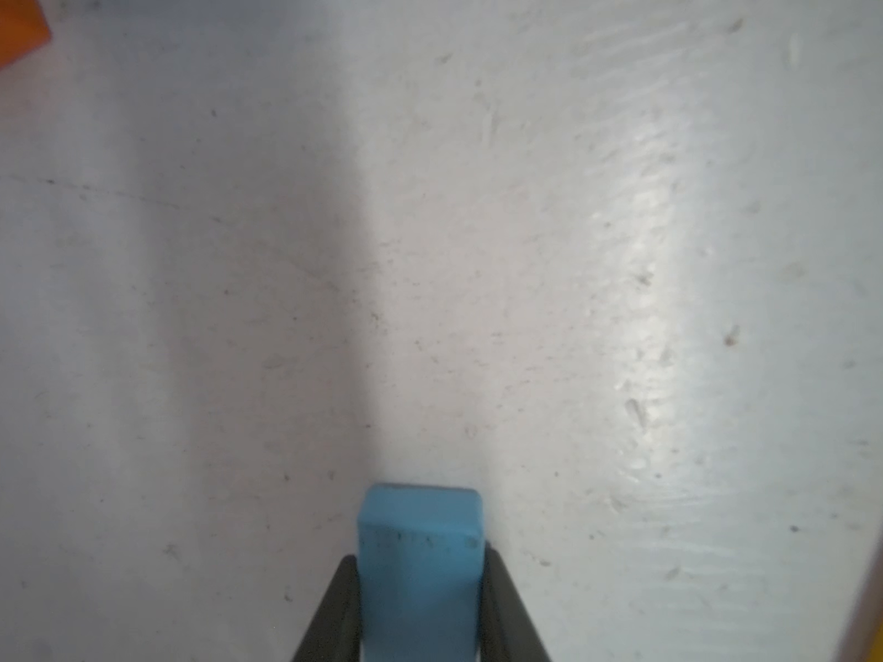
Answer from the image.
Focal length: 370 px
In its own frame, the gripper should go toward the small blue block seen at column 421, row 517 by 0.5cm right and 2.3cm up.
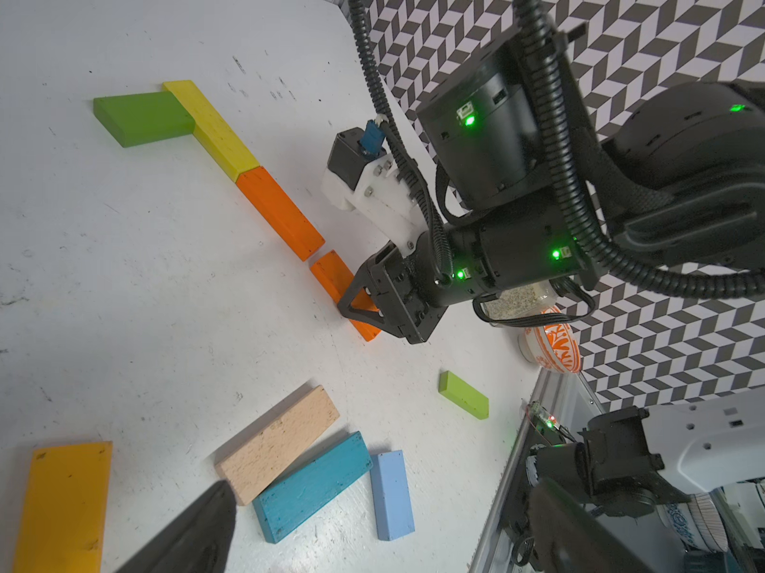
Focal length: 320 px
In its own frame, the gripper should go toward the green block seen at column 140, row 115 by 17.4cm left and 9.8cm up.
